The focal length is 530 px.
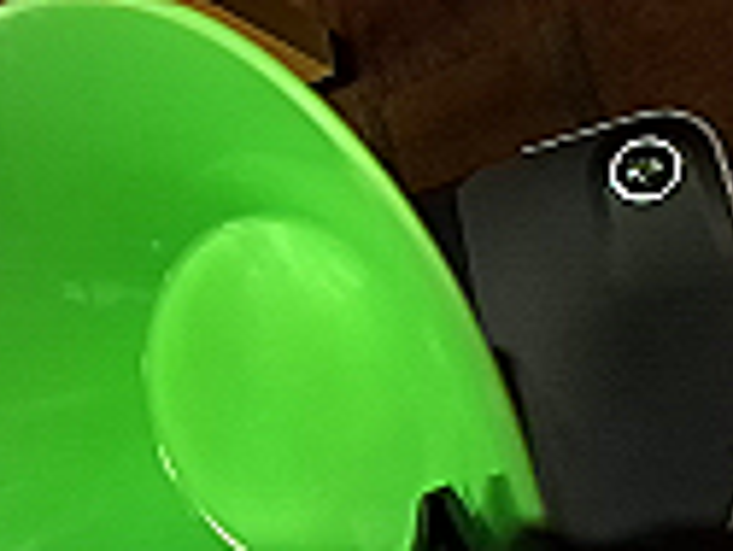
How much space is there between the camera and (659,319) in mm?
425

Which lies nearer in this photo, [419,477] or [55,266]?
[419,477]

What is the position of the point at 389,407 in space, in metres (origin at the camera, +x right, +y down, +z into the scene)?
(0.007, 0.037, 0.149)

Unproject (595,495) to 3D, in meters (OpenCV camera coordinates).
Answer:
(0.192, 0.185, 0.438)

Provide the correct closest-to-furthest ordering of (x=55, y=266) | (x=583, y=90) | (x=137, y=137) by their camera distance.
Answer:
(x=137, y=137), (x=55, y=266), (x=583, y=90)

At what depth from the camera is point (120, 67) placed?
129 mm

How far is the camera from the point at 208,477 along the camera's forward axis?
0.18 meters

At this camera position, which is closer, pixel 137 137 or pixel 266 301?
pixel 137 137

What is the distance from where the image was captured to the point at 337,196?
0.413 feet

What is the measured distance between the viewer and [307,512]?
16.3cm

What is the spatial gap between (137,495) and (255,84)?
5.60 inches

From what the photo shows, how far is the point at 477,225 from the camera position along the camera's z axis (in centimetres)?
52.4

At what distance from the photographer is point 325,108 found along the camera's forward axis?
10.1cm

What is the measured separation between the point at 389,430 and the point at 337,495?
28 millimetres

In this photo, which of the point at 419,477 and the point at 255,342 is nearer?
the point at 419,477

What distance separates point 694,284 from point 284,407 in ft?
1.25

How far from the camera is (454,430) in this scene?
0.12 metres

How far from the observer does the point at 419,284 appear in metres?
0.10

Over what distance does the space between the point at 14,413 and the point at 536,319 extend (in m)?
0.41

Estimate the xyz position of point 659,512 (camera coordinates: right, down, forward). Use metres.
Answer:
(0.231, 0.188, 0.411)

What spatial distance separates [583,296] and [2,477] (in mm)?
425

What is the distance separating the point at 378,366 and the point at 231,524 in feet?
0.26

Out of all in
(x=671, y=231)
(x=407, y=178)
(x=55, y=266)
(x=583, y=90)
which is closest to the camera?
(x=55, y=266)
